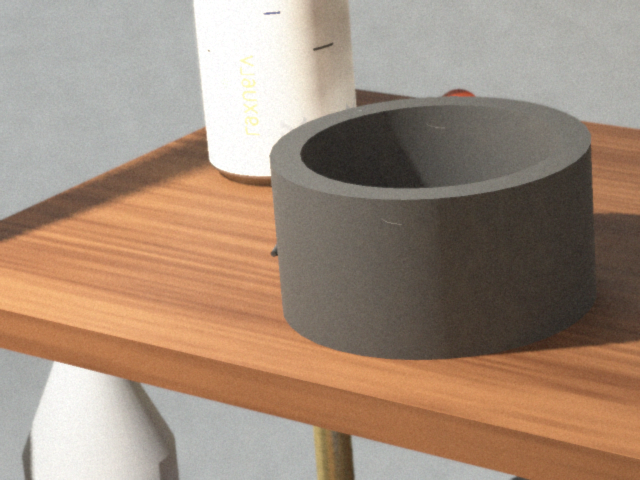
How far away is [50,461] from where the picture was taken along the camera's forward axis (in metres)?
0.891

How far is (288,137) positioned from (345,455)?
0.298m

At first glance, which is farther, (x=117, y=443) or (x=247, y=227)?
(x=117, y=443)

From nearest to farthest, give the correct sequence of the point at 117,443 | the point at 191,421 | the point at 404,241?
the point at 404,241 → the point at 117,443 → the point at 191,421

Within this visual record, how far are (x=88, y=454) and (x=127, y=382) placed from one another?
0.104ft

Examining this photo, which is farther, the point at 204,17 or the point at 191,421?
the point at 191,421

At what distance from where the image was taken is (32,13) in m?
5.314

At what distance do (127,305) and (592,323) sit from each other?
143 mm

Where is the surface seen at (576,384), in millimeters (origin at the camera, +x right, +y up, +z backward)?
(70, -39, -632)

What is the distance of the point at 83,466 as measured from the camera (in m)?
0.886

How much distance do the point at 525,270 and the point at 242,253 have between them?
0.125 m

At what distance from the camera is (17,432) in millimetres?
3183

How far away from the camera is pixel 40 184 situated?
4.167 m

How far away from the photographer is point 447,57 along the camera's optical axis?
4.726m

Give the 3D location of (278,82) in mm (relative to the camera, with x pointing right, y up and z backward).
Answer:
(-14, 53, -787)

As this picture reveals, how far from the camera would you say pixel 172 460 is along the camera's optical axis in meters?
0.907

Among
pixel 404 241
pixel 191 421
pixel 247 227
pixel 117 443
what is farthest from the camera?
pixel 191 421

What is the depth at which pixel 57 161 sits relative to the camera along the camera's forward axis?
168.66 inches

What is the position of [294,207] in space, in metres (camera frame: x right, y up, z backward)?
(-0.007, 0.009, -0.662)

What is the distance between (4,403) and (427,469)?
2.149ft

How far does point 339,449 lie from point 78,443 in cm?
12.9

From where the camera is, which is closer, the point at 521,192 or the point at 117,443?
the point at 521,192

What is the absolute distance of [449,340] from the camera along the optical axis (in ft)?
2.141
